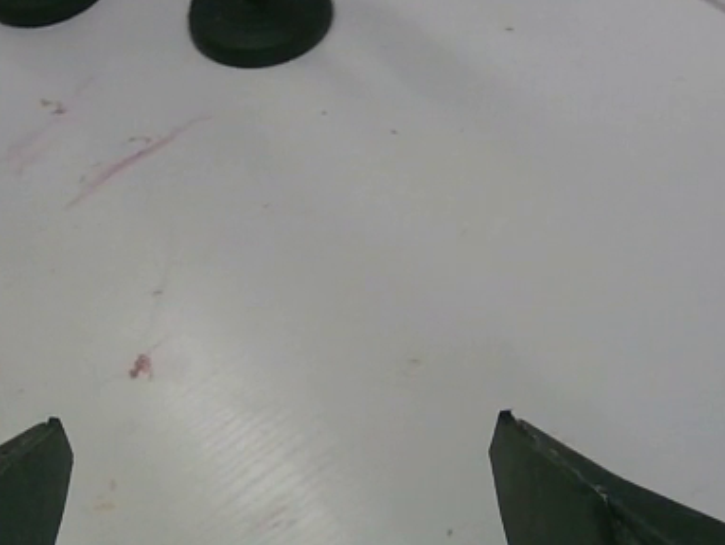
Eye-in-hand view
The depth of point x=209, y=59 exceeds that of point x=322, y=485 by nineteen centimetres.
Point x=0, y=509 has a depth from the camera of eleven centimetres.
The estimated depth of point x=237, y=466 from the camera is thirty-eight centimetres.
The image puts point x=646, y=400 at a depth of thirty-nine centimetres.
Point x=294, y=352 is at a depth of forty-one centimetres.
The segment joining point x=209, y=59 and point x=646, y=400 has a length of thirty-eight centimetres.
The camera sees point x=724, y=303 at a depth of forty-two centimetres.
